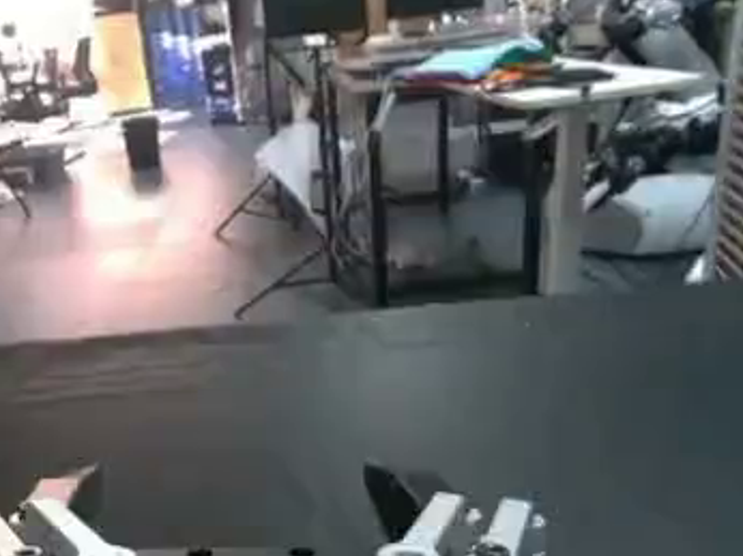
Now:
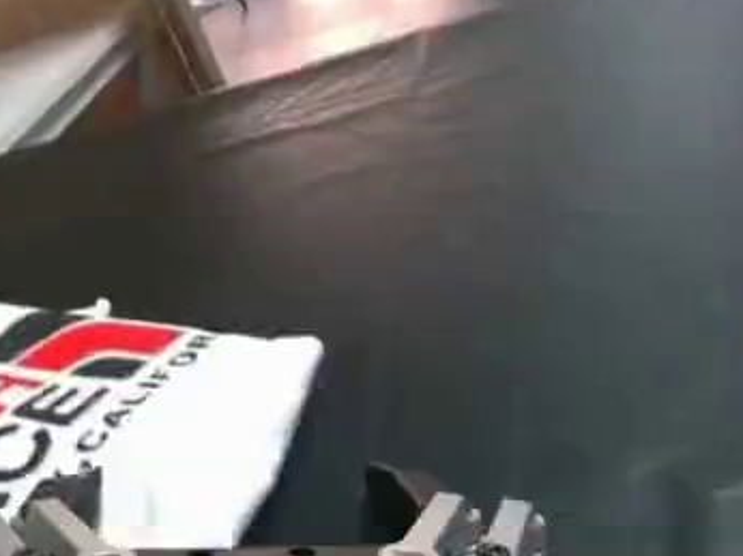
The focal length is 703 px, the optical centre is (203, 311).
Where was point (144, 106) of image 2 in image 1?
out of view
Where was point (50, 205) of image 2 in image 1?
out of view
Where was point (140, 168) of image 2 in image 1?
out of view
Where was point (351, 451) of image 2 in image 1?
out of view
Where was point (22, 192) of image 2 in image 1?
out of view
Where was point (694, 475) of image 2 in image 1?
out of view
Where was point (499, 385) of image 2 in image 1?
out of view
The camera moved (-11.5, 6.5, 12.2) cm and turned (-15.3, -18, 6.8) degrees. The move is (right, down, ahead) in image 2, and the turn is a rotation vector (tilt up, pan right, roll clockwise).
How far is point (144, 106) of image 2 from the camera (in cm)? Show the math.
In image 1: out of view, so can't triangulate
Depth: about 121.8 cm
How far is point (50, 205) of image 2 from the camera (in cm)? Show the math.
In image 1: out of view, so can't triangulate
Depth: about 58.0 cm
